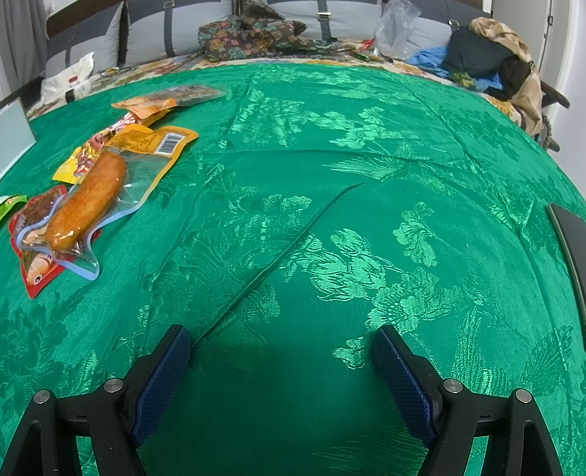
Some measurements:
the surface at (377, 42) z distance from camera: 89.6cm.
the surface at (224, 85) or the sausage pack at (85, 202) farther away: The surface at (224, 85).
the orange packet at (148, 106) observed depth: 25.6cm.
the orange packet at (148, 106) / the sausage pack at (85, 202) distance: 16.0cm.
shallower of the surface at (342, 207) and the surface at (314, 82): The surface at (342, 207).
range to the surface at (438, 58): 89.9cm.
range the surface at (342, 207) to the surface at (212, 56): 92.5cm.
